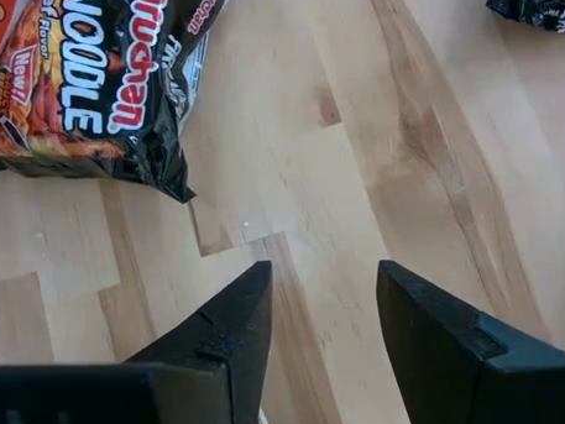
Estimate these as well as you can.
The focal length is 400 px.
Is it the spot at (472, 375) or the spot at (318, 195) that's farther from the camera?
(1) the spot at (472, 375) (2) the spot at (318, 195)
(2) the spot at (318, 195)
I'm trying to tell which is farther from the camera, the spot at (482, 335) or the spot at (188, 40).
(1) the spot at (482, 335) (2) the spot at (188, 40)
(2) the spot at (188, 40)
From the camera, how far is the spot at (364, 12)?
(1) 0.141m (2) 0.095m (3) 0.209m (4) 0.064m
(3) 0.209m
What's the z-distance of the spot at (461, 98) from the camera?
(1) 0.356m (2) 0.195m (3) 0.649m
(2) 0.195m
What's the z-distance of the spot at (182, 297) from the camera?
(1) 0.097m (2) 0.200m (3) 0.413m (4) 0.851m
(2) 0.200m
